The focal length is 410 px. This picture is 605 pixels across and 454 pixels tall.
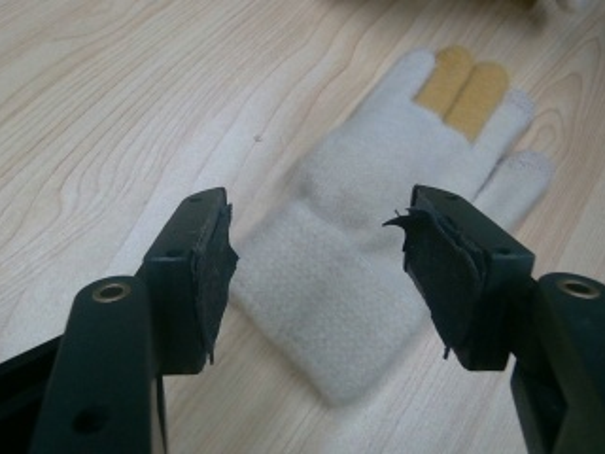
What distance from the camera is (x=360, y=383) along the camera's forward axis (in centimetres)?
15.6

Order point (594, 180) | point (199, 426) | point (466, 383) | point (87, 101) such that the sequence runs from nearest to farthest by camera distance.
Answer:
point (199, 426) < point (466, 383) < point (87, 101) < point (594, 180)

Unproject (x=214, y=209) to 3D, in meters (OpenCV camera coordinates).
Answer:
(-0.021, -0.004, 0.096)

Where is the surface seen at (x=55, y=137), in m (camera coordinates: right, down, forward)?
(-0.117, -0.042, 0.190)

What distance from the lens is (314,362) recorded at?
0.159m

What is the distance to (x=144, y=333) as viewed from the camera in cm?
6.3

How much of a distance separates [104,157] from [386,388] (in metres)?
0.161

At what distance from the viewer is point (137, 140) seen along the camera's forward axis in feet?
0.639

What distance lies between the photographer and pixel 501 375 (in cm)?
17.4

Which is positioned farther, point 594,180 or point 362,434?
point 594,180

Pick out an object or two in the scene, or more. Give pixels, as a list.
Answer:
- flat glove [382,218]

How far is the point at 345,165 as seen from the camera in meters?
0.184

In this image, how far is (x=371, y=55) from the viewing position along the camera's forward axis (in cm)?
23.7

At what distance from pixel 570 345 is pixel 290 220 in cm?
13.4

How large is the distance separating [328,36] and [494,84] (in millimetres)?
96

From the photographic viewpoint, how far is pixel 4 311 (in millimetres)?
157

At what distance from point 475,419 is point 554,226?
104 mm

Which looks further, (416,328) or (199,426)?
(416,328)
